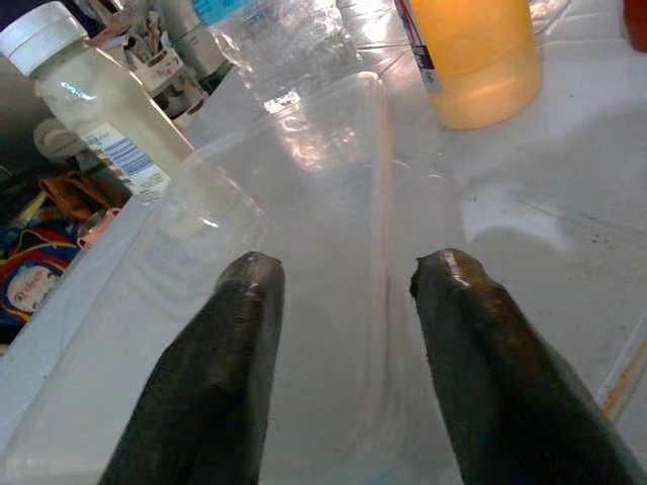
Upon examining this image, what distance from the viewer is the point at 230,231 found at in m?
0.258

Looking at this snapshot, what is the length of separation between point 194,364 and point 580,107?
0.648ft

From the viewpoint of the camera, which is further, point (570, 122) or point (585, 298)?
point (570, 122)

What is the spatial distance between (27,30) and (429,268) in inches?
8.72

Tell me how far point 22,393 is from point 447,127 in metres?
0.269

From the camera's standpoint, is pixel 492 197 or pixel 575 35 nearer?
pixel 492 197

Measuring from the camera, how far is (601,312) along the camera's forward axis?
116mm

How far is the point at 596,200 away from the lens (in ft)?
0.473

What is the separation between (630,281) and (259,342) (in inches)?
4.44

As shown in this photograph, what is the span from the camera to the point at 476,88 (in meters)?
0.188

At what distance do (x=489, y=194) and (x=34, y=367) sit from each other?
0.270 m

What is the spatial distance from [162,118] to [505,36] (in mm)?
190

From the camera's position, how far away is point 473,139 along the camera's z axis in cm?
20.2

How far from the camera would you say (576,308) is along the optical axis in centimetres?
12.1

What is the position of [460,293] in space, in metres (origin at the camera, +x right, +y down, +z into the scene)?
(0.025, 0.010, 0.076)

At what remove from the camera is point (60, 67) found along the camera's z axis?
0.668 feet

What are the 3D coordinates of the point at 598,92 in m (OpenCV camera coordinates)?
(0.124, -0.068, 0.184)

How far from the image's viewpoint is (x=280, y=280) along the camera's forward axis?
9.4cm

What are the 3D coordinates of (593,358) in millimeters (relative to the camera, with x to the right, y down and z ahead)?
(71, 31, 109)

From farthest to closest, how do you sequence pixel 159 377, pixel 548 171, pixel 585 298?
pixel 548 171
pixel 585 298
pixel 159 377

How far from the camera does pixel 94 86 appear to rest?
0.693 ft

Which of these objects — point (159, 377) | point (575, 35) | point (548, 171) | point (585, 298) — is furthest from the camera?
point (575, 35)
